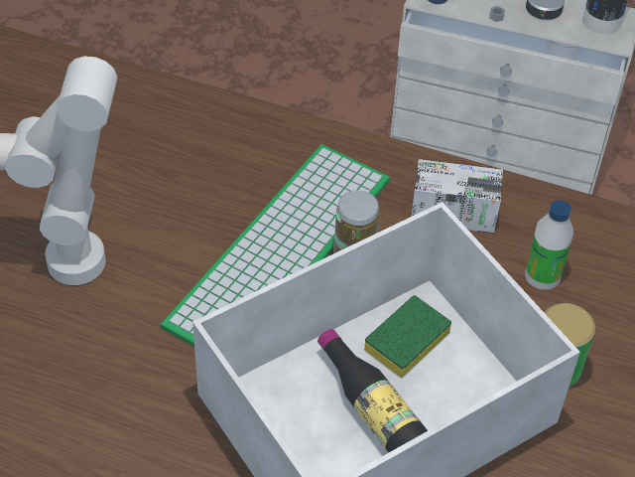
Query: So how far away from us is the box at (459, 192) in this picture?
A) 1.38 m B) 2.75 m C) 1.94 m
Result: C) 1.94 m
Query: Compute the depth of the bottle at (372, 396) in camera coordinates.
A) 1.73 m B) 0.81 m
Result: A) 1.73 m
Query: How far is the jar at (355, 219) from me, looking through this camera?
A) 1.84 m B) 3.08 m
Result: A) 1.84 m
Query: Need depth of the sponge at (407, 336) from the camera.
A) 1.02 m B) 3.26 m C) 1.83 m
Result: C) 1.83 m
